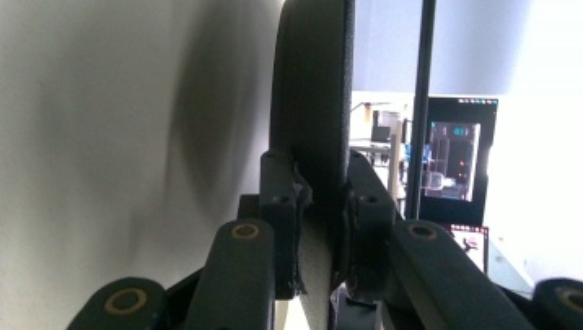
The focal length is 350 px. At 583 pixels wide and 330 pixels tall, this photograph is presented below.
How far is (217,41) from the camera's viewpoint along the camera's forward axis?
0.160 m

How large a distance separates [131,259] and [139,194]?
0.073ft

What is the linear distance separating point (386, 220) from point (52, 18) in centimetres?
9.6

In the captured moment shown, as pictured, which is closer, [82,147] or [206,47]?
[82,147]

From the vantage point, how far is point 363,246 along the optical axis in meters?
0.082

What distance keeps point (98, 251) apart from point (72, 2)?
2.83 inches

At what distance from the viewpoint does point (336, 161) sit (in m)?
0.089

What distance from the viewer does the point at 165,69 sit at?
0.424 ft

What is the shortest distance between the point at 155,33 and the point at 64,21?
0.122ft

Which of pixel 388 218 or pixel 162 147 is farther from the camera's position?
pixel 162 147

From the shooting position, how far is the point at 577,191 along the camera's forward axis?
136.6cm

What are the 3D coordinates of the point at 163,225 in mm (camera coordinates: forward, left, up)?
(135, 49, -23)

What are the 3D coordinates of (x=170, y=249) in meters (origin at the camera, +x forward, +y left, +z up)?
(0.139, 0.048, -0.034)

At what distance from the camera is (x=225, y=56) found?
16.7 centimetres

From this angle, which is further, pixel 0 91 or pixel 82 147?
pixel 82 147

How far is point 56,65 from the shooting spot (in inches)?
3.46

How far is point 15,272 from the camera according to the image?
0.083 meters
